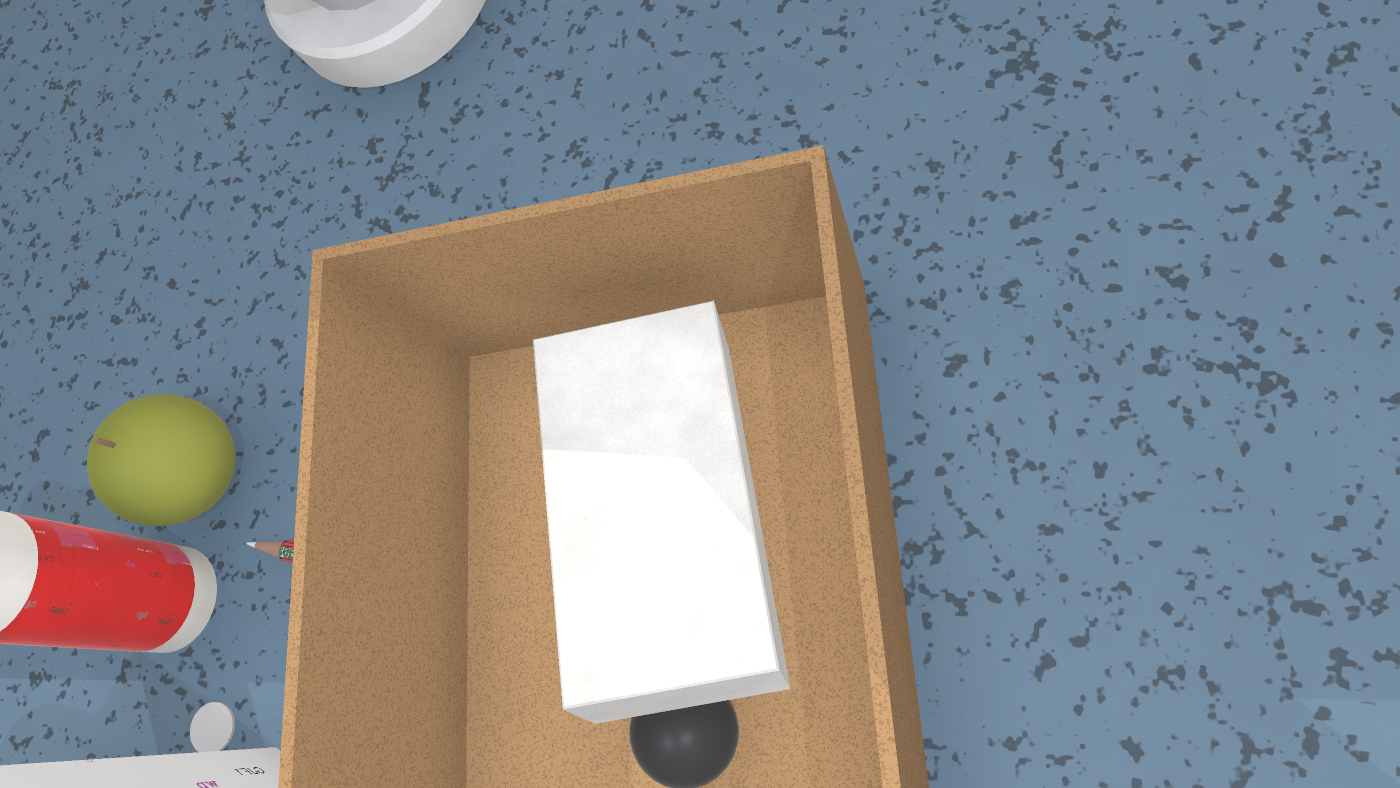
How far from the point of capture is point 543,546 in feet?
1.47

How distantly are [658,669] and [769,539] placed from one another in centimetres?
10.2

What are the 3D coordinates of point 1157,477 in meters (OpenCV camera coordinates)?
(0.180, 0.033, 0.389)

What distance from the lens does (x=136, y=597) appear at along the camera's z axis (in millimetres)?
445

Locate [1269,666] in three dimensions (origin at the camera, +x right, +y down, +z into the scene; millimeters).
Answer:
(208, 100, 360)

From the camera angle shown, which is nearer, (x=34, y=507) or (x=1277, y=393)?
(x=1277, y=393)

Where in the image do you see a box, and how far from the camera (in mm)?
(653,519), 357 mm

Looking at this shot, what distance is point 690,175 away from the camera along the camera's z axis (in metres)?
0.35

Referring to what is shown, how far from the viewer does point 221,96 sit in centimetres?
59.1

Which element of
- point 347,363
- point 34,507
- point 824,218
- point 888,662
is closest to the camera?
point 888,662

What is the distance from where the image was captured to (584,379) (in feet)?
1.27

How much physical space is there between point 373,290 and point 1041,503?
0.29 m

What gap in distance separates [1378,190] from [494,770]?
43.7cm

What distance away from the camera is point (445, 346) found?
46.5cm

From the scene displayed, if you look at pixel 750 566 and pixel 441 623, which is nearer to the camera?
pixel 750 566

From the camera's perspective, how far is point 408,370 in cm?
42.9

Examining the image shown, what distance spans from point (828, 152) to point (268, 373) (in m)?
0.31

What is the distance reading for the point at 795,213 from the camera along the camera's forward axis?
370 mm
